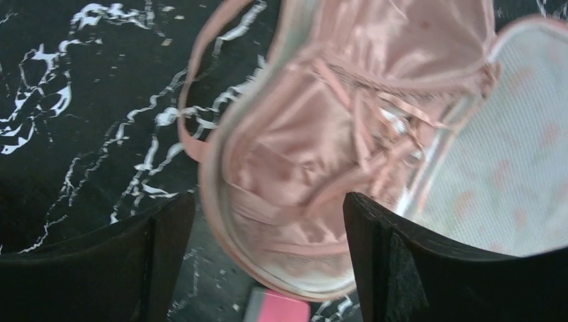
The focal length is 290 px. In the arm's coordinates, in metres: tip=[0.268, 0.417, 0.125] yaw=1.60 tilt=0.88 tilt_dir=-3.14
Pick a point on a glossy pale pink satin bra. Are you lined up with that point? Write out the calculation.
Glossy pale pink satin bra: pixel (349, 117)
Where the gripper would land if lowered straight down: (267, 187)
Offset right in the image ≈ 0.064 m
Offset up in the image ≈ 0.053 m
Image right, in the arm's axes = (cos(yaw), sin(yaw)) = (cos(1.60), sin(1.60)) = (-0.029, 1.000)
Image up, in the arm's axes = (-sin(yaw), cos(yaw)) = (-1.000, -0.029)
Move = offset right * image right + offset up * image up = 0.064 * (-0.029, 1.000) + 0.053 * (-1.000, -0.029) = (-0.055, 0.062) m
New position = tip + move = (0.268, 0.417) + (-0.055, 0.062) = (0.213, 0.479) m
Distance to move = sqrt((-0.055)^2 + 0.062^2) = 0.083 m
Lined up (within 0.02 m)? 0.083 >= 0.02, so no
